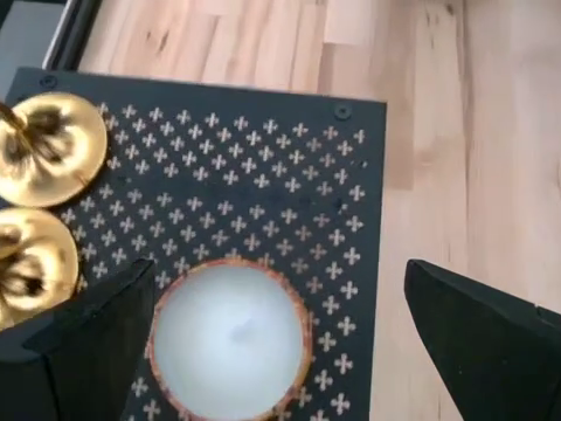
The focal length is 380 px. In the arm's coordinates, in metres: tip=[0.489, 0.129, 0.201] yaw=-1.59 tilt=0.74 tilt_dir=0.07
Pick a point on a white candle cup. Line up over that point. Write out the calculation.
White candle cup: at (226, 339)
Spot straight below the gripper: (285, 300)
Offset right in the picture ~ -0.022 m
Offset up in the picture ~ -0.013 m
Picture right, in the arm's axes = (cos(yaw), sin(yaw)) = (cos(-1.59), sin(-1.59)) = (-0.019, -1.000)
Picture up, in the arm's axes = (-sin(yaw), cos(yaw)) = (1.000, -0.019)
Move = offset right * picture right + offset up * picture up = -0.022 * (-0.019, -1.000) + (-0.013) * (1.000, -0.019) = (-0.013, 0.022) m
New position = tip + move = (0.489, 0.129) + (-0.013, 0.022) = (0.476, 0.151) m
Length of the move = sqrt((-0.013)**2 + 0.022**2) = 0.026 m
Lined up before moving (within 0.02 m)? 0.026 >= 0.02, so no
